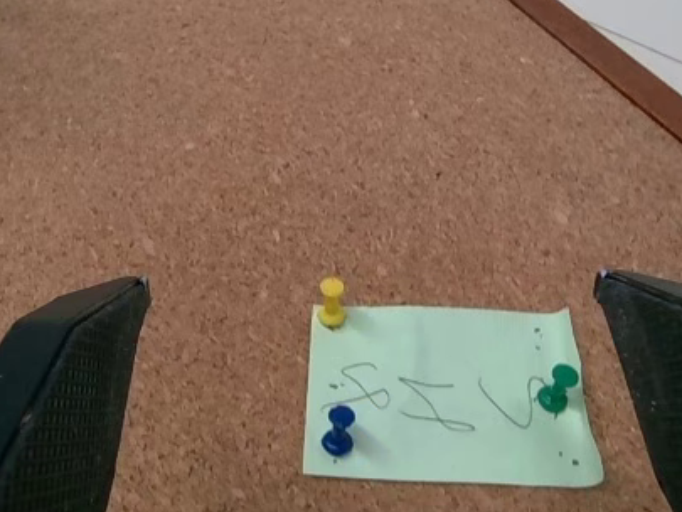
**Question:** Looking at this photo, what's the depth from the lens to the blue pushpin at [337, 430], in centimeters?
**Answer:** Depth: 17.0 cm.

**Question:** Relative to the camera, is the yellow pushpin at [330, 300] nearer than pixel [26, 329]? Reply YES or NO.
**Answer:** NO.

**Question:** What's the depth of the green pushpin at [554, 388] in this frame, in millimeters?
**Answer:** Depth: 176 mm.

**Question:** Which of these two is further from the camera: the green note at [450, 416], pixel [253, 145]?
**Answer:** I'd go with pixel [253, 145].

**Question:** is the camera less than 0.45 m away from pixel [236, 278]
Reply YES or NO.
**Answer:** YES.

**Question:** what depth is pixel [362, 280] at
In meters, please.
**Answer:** Roughly 0.203 m.

